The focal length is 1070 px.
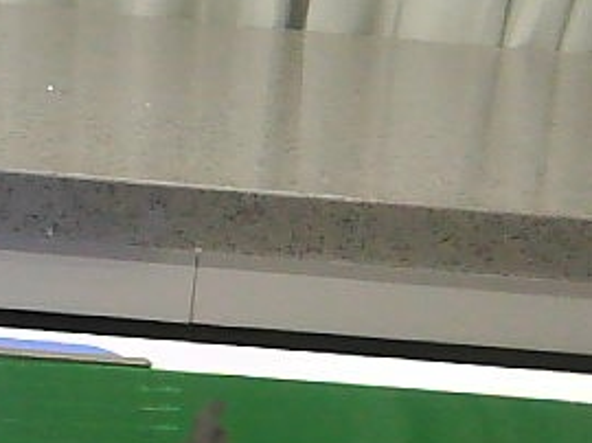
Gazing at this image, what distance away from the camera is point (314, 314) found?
2.091ft

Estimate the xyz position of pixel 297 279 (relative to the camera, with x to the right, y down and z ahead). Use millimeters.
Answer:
(1, 34, 626)

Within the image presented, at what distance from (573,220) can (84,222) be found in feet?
0.888

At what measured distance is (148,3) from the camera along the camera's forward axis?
112.9cm

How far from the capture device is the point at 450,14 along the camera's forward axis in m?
1.178

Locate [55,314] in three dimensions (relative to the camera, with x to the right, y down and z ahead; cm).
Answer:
(-14.3, 5.5, 62.7)

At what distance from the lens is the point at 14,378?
16.20 inches

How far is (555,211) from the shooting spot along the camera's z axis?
0.619m

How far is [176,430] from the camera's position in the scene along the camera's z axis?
0.393 metres

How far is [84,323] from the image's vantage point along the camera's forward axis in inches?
24.77

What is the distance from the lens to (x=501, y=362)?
25.94 inches

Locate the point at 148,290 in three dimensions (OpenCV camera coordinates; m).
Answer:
(-0.087, 0.040, 0.625)

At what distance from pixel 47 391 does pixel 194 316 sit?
23.0 centimetres

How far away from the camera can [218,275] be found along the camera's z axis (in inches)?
24.49

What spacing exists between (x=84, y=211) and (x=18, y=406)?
214 mm

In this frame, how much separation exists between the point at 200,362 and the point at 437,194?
166 mm
